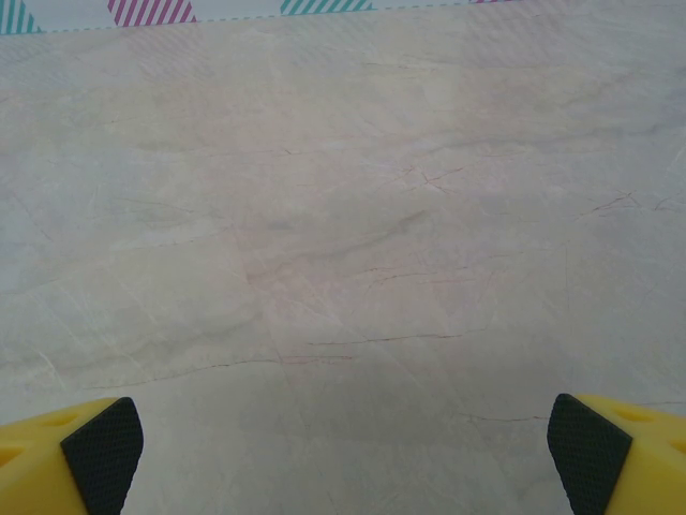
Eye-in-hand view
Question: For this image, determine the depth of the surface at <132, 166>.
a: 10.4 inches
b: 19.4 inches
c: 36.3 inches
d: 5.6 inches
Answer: a

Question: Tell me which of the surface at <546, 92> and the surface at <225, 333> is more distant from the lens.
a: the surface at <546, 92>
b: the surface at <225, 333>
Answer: a

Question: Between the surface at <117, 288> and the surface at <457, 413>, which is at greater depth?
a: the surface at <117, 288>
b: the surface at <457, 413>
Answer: a

